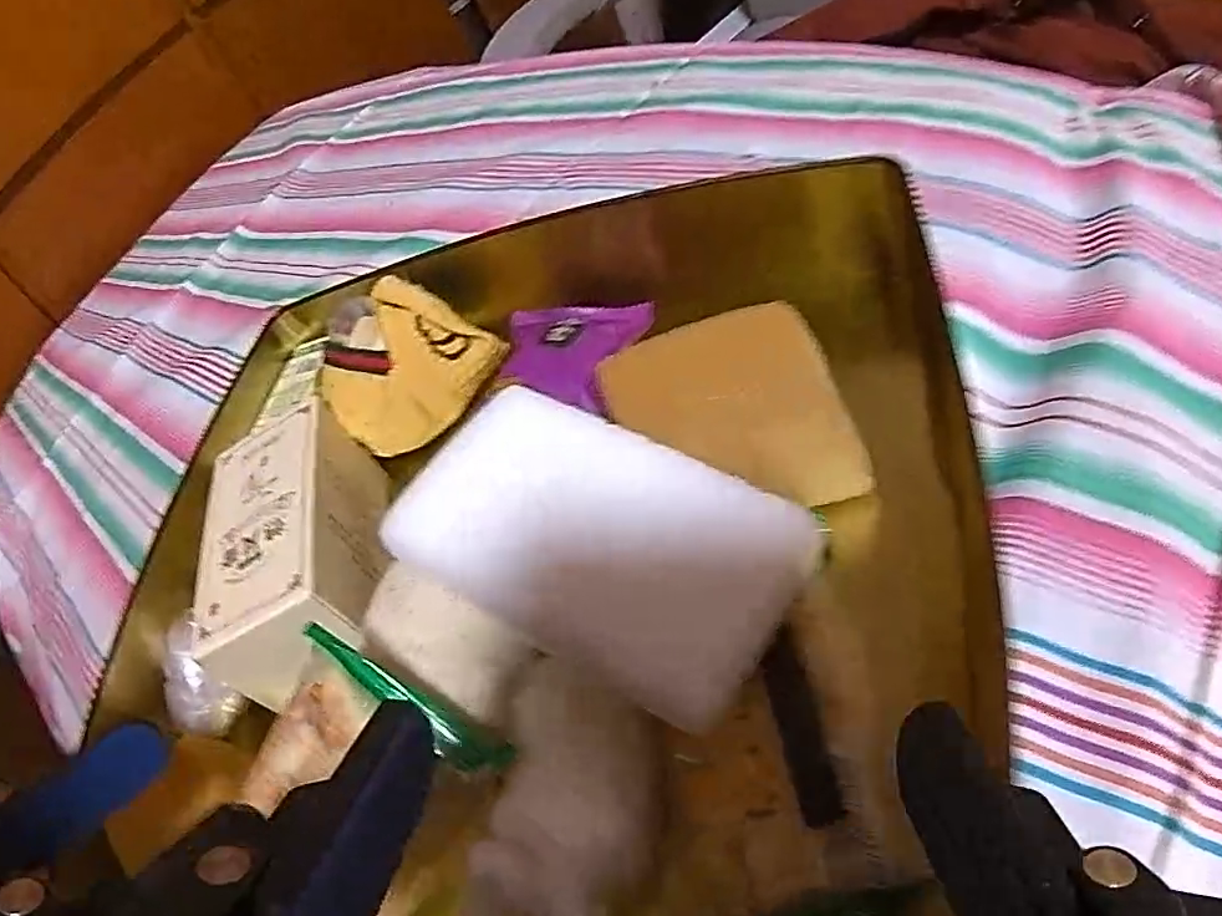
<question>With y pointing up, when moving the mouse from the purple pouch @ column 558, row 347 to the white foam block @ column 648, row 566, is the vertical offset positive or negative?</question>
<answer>negative</answer>
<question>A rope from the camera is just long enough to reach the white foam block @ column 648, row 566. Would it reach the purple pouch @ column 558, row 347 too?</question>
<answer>no</answer>
